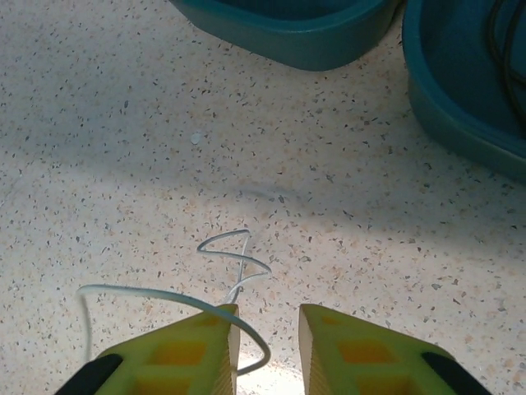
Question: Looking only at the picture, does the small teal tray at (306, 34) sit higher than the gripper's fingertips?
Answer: yes

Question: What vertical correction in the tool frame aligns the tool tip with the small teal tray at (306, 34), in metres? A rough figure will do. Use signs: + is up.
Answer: +0.08

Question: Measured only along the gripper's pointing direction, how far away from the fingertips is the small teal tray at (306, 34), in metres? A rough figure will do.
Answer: 0.08

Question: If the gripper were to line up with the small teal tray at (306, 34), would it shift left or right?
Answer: right

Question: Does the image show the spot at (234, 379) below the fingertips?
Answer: yes

